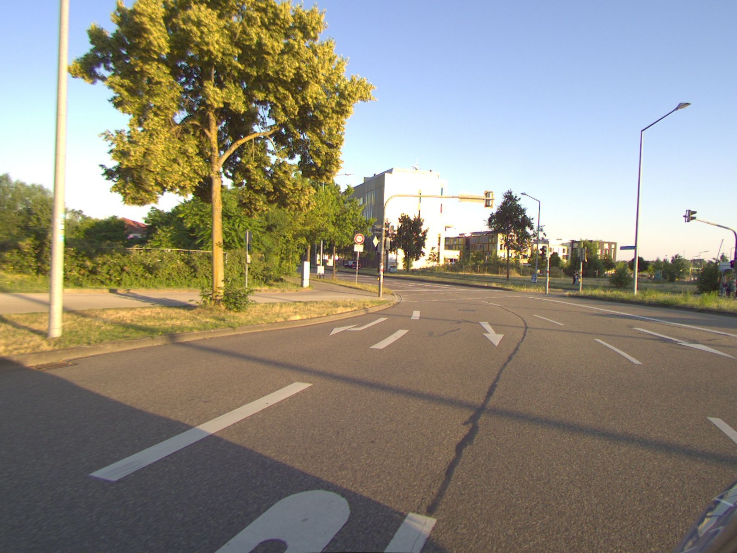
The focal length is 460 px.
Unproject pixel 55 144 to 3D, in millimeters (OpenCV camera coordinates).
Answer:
(-5439, -2212, 7840)

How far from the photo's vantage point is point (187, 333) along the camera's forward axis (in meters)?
9.05

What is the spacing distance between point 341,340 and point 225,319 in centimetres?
342

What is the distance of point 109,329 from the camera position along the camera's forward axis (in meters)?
9.06

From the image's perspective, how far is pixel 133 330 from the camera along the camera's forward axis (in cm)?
895

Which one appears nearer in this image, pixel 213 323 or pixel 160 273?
pixel 213 323

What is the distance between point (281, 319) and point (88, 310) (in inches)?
198

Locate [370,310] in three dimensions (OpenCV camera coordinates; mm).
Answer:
(52, 1179, 16276)

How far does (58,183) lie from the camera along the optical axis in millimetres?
7941

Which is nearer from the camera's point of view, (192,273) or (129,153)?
(129,153)

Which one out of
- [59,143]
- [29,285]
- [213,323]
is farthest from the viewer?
[29,285]

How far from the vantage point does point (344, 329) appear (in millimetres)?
10942

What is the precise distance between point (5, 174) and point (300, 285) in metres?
77.9

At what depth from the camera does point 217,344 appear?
8.40m

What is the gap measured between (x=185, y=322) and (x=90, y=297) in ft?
21.8

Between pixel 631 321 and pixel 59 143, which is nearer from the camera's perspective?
pixel 59 143

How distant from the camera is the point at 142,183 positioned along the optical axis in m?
9.43

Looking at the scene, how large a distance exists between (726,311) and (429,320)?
1327cm

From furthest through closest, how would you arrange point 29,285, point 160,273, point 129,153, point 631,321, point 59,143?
point 160,273 > point 29,285 > point 631,321 > point 129,153 > point 59,143

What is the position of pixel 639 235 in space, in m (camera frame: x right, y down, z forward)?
(15.63, -2.30, 26.68)

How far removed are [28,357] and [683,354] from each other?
10.9 meters

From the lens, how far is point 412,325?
12229mm

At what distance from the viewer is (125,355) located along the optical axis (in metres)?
7.23
